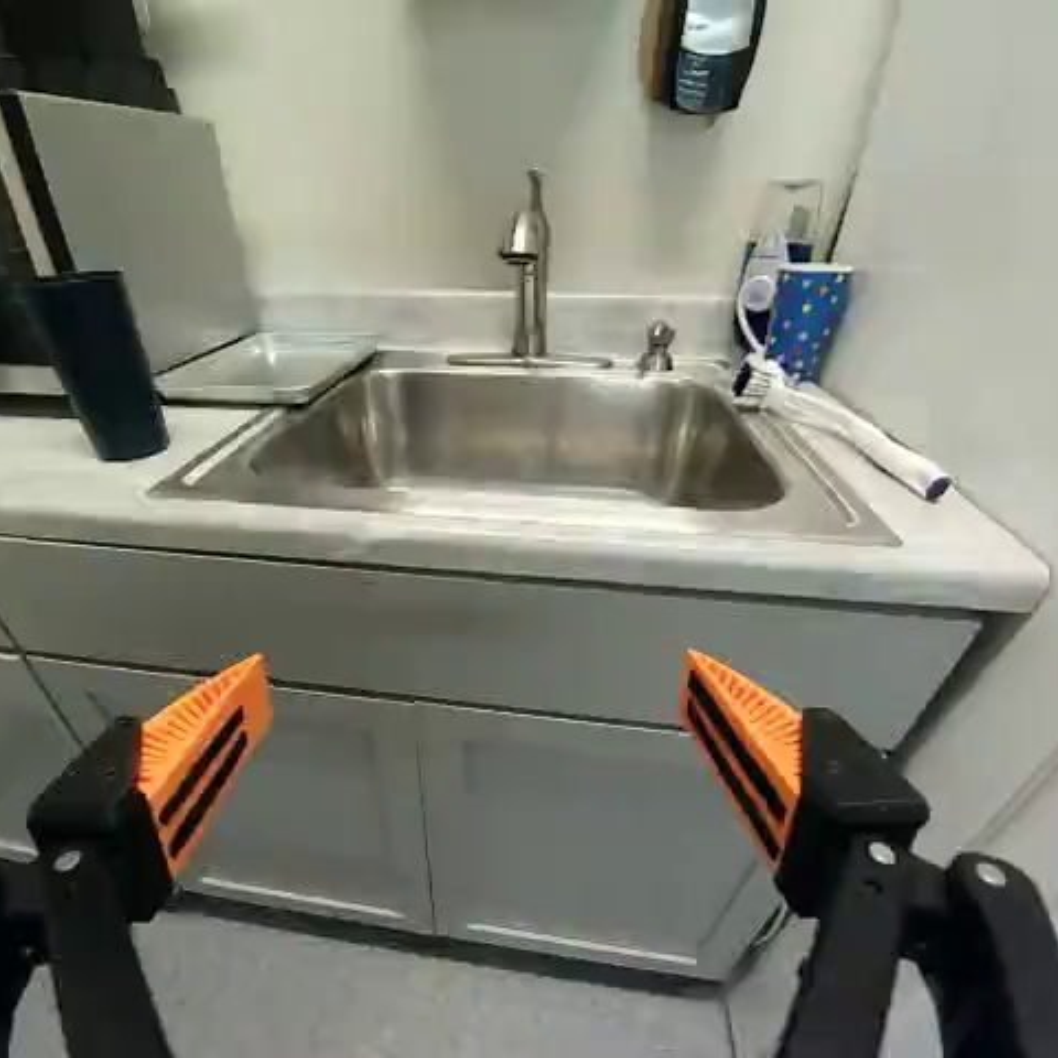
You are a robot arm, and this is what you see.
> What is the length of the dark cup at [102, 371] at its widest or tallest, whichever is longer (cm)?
~17.0 cm
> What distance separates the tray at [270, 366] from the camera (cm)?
~84.6 cm
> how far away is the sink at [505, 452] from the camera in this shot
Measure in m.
~0.862 m
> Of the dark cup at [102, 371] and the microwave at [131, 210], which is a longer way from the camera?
The microwave
